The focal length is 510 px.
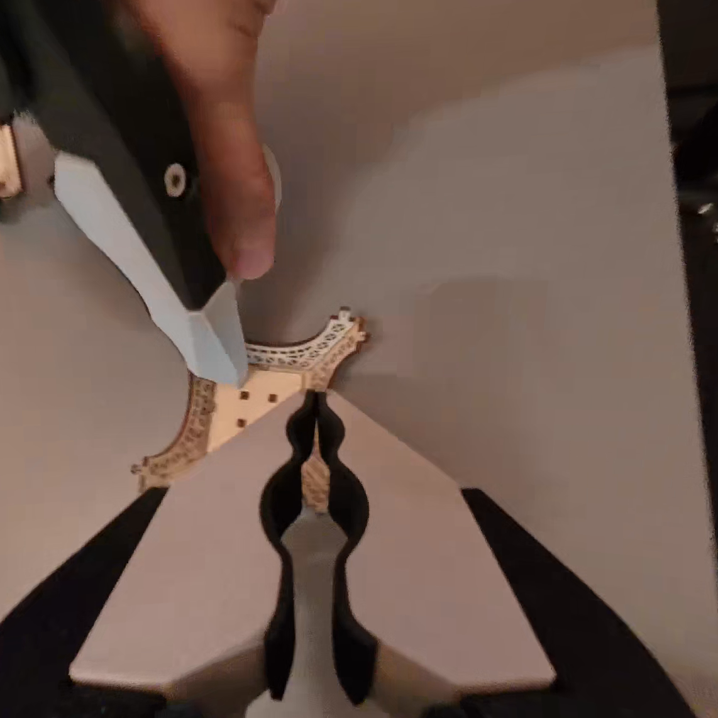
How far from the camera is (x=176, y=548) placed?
0.252 feet

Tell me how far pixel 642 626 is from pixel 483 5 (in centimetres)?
26.3

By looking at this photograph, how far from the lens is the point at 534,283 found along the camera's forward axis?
0.224 meters

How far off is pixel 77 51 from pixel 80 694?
0.091 meters

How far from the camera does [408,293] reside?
21.8 centimetres

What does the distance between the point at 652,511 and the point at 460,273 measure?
12.4 cm

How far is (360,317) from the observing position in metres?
0.205

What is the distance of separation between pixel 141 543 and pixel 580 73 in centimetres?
25.5

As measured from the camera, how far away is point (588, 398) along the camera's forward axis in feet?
0.709

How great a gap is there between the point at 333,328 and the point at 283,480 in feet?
0.328

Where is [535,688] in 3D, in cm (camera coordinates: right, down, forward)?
(2.2, 4.2, 6.0)

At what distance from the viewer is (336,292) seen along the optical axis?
0.215 m

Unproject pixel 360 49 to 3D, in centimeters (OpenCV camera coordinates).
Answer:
(-0.2, -12.4, 23.8)

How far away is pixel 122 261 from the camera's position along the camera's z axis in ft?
0.423

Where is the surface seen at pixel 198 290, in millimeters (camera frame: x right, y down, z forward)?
(-40, -16, 126)

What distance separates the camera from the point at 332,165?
0.226 m

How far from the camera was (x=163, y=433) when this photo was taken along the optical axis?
0.195m
